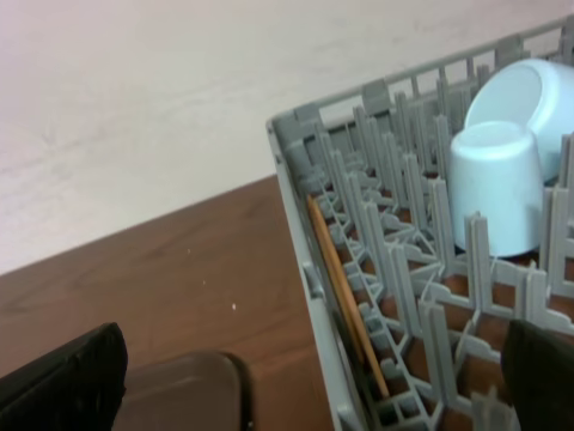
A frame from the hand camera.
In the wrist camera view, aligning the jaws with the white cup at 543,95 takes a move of 0.191 metres right and 0.029 metres up.
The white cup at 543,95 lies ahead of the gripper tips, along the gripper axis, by 0.253 metres.
